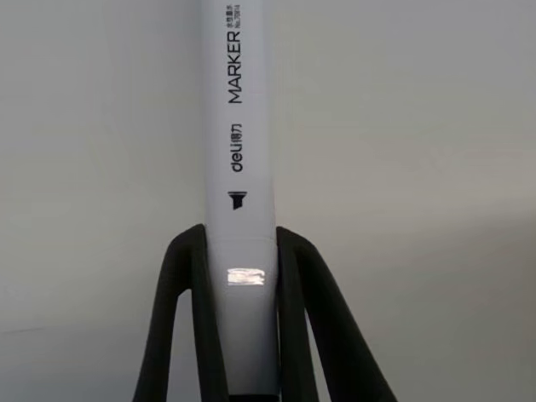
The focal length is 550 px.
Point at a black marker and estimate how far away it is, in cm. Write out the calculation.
Pixel: (236, 111)
Opposite edges: (206, 191), (272, 188)
Size in the image = sqrt((272 - 206)^2 + (191 - 188)^2) = 66 px
Actual size ≈ 1.4 cm
Distance from the camera = focal length * actual size / size in the image = 550 * 1.4 / 66 = 11.7 cm
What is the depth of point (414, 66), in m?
0.175
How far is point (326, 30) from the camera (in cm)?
17.4
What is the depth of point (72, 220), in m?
0.162
